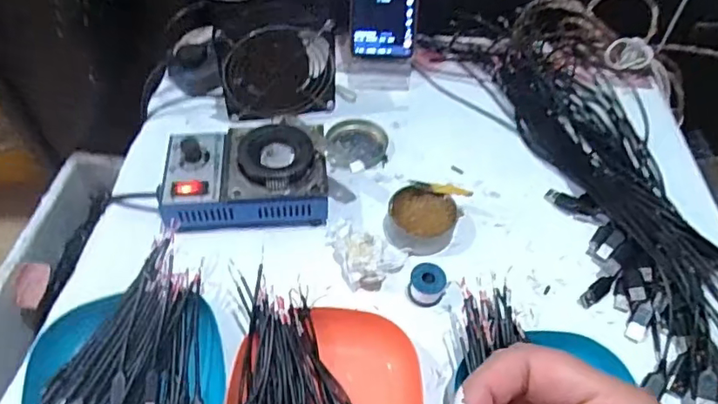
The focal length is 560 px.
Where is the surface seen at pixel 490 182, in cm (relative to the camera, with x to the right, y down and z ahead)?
(13.4, -2.0, 57.1)

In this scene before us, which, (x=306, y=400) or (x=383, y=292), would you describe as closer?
(x=306, y=400)

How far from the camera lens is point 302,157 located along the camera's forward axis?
1.698ft

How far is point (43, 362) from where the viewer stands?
0.414m

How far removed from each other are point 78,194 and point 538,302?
2.568 ft

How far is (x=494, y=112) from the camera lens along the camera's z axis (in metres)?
0.637

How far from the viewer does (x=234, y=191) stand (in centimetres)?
50.2

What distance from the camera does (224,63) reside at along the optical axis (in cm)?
55.7

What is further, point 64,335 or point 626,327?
point 626,327

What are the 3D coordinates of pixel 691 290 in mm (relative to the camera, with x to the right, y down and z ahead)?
(273, 73, 461)

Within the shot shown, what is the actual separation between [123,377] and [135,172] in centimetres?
23.5

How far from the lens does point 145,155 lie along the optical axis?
1.917 ft

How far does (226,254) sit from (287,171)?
93 mm

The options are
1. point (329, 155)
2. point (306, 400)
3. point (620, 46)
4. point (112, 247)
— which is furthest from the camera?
point (620, 46)

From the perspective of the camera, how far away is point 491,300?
439mm

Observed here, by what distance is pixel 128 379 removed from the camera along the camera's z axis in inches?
16.04

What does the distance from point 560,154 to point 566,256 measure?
12.7 centimetres

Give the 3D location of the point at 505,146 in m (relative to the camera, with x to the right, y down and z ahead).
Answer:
(0.158, -0.059, 0.601)

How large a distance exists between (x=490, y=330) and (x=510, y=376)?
0.708 feet

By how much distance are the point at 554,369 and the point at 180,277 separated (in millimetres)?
321

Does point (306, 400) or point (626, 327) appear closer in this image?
point (306, 400)

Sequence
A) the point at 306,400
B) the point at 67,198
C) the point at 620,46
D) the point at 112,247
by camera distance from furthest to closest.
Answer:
the point at 67,198 → the point at 620,46 → the point at 112,247 → the point at 306,400

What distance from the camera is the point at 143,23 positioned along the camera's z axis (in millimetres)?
705
